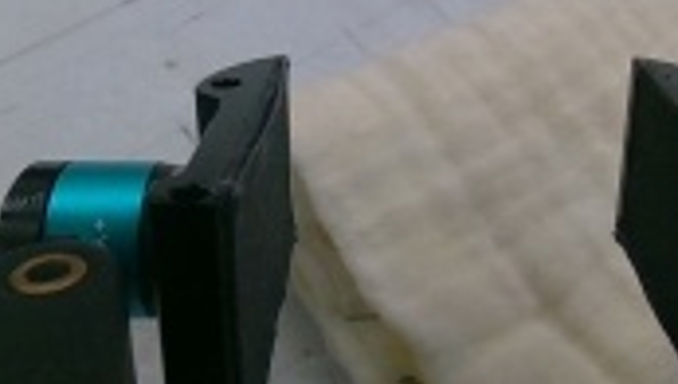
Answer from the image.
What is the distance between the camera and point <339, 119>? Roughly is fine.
approximately 5 in
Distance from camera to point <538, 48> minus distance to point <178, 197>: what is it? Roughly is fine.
approximately 3 in
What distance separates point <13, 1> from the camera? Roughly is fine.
approximately 7 in
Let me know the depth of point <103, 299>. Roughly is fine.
approximately 3 in
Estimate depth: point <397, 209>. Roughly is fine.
approximately 5 in
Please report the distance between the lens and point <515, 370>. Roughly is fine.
approximately 4 in
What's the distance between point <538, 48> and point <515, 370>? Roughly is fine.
approximately 2 in
